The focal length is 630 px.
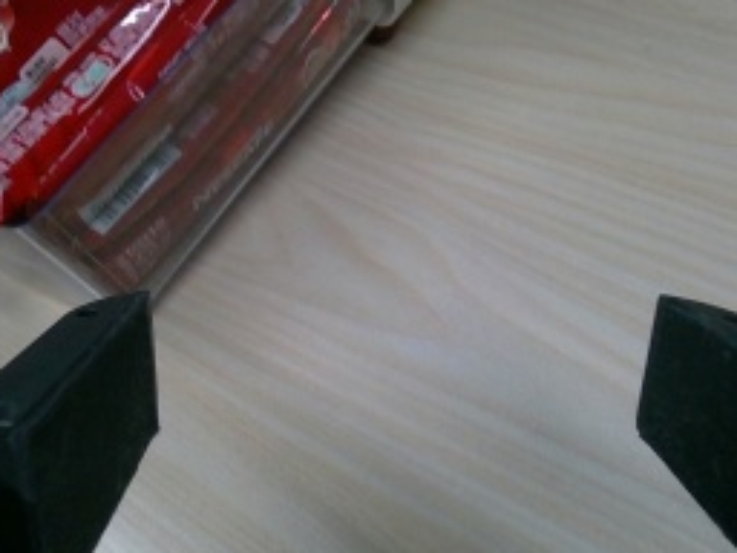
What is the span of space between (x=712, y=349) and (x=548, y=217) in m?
0.13

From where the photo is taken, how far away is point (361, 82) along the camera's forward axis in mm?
247

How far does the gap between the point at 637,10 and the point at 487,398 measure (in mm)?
186

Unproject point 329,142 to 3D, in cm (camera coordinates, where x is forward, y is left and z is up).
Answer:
(23.0, 1.5, 4.9)

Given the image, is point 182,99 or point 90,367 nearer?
point 90,367

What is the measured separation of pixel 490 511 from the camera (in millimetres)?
158

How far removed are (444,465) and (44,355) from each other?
117mm

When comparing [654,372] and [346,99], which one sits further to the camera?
[346,99]

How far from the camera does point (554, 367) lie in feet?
0.59

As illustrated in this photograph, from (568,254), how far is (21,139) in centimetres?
15.7

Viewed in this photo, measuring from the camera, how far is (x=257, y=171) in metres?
0.22

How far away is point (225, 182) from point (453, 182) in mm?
77

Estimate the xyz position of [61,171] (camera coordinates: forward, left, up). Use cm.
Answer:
(14.4, 7.2, 2.5)

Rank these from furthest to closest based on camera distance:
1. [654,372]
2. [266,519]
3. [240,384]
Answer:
[240,384] → [266,519] → [654,372]

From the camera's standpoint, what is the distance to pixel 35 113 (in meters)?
0.15

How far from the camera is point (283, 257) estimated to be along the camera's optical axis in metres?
0.20

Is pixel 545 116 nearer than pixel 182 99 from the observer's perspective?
No

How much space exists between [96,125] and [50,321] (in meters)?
0.08

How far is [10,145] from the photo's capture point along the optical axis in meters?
0.14

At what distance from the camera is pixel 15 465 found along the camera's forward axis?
5.9 centimetres

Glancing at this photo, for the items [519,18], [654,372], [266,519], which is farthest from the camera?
[519,18]

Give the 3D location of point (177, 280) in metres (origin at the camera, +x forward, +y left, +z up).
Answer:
(0.200, 0.062, -0.001)

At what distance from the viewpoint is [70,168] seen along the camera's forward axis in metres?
0.14
